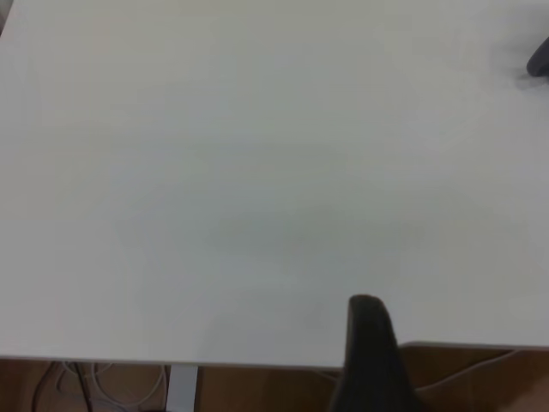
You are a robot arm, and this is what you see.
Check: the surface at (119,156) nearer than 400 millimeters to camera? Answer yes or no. no
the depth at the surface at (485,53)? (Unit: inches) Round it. 24 inches
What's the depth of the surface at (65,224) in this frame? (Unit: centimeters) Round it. 51 centimeters
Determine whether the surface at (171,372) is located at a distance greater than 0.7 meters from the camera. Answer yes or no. yes
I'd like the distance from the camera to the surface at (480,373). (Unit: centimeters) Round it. 158 centimeters
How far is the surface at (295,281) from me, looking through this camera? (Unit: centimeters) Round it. 49 centimeters
